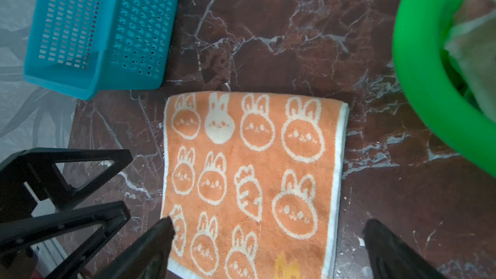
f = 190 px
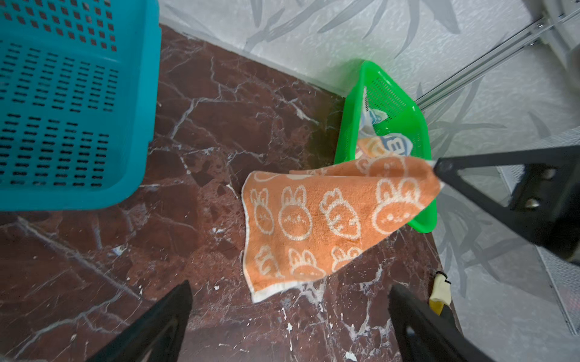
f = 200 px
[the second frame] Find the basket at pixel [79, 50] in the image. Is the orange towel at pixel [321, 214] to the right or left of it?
right
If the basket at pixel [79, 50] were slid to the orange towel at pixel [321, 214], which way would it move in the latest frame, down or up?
down
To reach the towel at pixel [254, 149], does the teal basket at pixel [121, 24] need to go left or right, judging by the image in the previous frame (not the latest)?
right
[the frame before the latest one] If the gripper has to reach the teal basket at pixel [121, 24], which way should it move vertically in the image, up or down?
up
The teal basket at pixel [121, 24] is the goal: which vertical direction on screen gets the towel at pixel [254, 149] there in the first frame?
up
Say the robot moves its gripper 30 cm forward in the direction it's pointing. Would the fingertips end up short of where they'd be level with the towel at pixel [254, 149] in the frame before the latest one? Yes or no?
no
